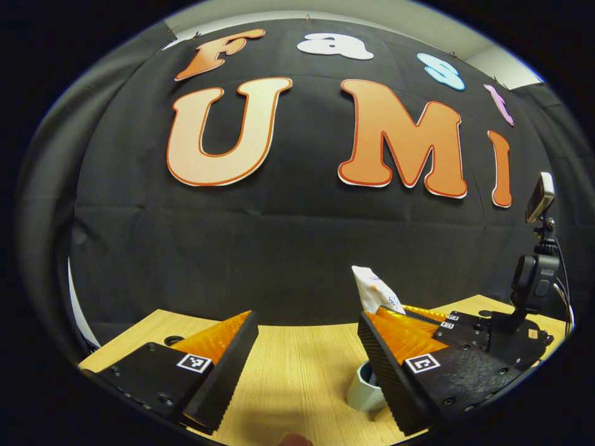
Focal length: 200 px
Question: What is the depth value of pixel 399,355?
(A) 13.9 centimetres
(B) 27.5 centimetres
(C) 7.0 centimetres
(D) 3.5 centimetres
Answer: (C)

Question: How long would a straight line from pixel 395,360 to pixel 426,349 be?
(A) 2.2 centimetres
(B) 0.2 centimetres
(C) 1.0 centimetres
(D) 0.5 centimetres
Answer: (A)

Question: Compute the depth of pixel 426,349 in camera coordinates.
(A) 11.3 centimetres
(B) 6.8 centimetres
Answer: (B)

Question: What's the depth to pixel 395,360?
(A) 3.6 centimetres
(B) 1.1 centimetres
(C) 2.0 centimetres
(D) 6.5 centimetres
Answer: (D)

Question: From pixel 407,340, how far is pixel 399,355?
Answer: 1.6 centimetres

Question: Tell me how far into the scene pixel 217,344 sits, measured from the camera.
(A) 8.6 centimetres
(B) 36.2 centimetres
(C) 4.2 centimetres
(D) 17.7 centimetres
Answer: (A)

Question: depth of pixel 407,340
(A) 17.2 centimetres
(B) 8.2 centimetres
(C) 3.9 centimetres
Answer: (B)

